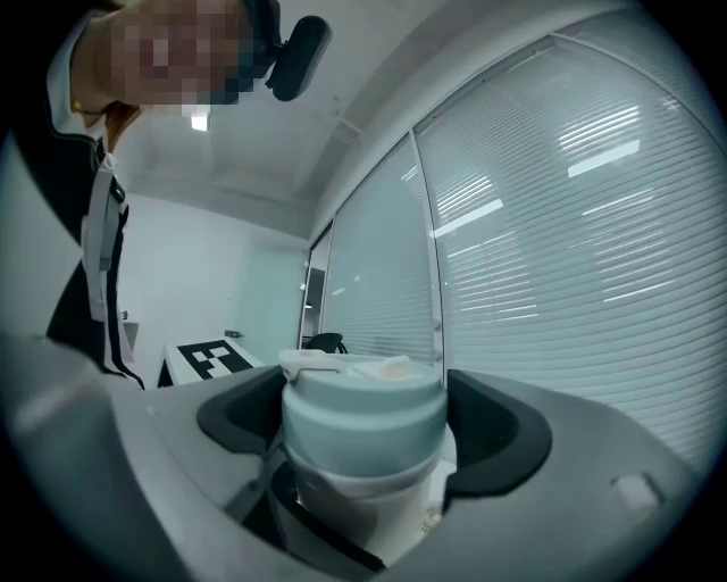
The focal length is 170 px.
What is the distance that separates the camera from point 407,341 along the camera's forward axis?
2.109 feet

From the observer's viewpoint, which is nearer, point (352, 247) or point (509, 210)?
point (509, 210)

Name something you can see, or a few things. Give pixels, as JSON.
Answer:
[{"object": "lid", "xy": [360, 409]}]

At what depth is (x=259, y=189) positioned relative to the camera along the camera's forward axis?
7.416 ft

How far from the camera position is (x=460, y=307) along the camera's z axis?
19.44 inches

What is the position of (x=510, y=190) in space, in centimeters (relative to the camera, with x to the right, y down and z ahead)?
(44.6, -29.9, 40.2)

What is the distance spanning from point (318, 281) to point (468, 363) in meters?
2.314

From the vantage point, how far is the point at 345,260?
1.290m

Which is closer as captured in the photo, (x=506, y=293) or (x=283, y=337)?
(x=506, y=293)

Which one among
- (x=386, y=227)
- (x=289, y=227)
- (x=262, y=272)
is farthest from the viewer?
(x=289, y=227)

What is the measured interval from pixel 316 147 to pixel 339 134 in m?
0.371

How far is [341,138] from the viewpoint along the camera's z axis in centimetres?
178.3

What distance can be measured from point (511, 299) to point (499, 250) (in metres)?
0.147

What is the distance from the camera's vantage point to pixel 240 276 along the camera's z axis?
1904 mm

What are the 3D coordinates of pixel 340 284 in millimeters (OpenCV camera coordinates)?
(-203, -13, 1286)

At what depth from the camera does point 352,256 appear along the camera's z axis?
1212mm

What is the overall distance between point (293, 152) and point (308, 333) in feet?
8.558

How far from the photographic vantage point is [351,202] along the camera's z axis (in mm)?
1479
